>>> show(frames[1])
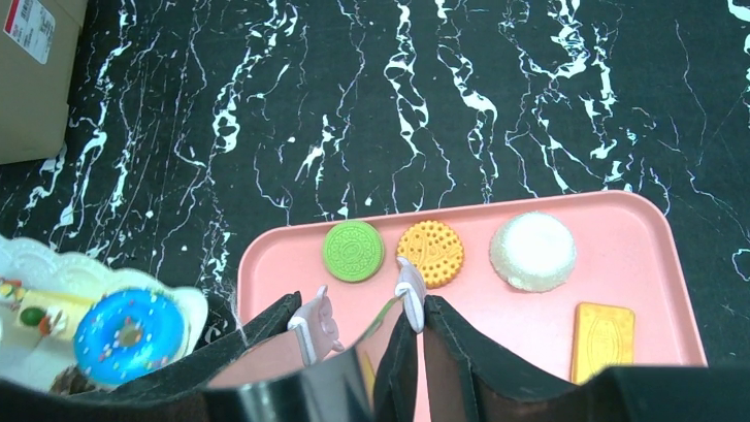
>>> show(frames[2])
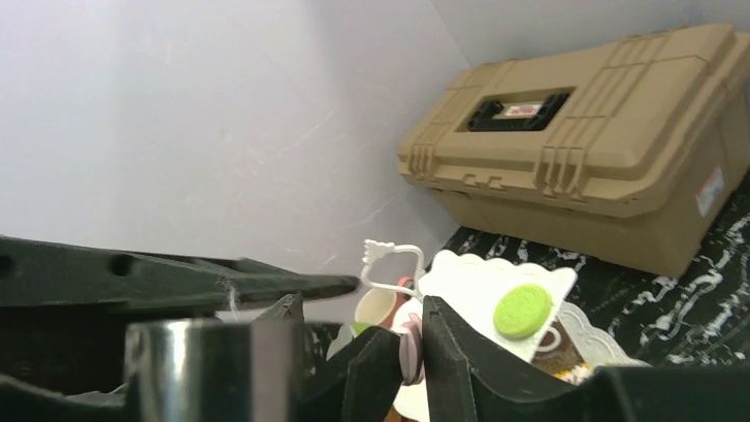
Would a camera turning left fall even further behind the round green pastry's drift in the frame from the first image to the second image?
yes
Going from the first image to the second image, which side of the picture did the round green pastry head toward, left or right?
right
